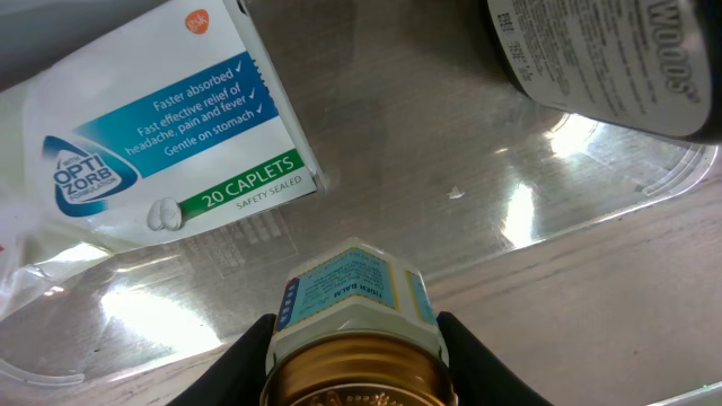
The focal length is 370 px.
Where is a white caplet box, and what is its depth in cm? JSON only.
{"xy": [170, 125], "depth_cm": 7.5}
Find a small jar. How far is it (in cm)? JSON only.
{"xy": [352, 296], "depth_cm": 7.9}
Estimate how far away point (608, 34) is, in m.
0.062
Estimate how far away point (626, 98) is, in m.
0.067
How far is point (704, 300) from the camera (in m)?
0.182
